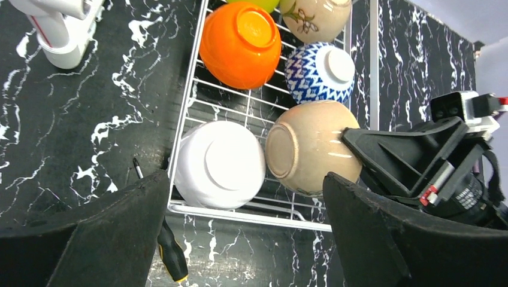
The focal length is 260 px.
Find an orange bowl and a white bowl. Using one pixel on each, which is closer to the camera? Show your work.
Orange bowl: at (239, 42), depth ~ 30.1 cm
White bowl: at (220, 164), depth ~ 26.3 cm
Depths: 26.3 < 30.1
Closer to the camera: white bowl
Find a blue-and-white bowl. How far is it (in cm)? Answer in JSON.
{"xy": [320, 71], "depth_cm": 35.1}
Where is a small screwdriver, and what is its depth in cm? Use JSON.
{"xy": [172, 251], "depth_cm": 29.9}
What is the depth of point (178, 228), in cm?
32.7
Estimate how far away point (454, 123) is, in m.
0.25
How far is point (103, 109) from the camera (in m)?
0.32
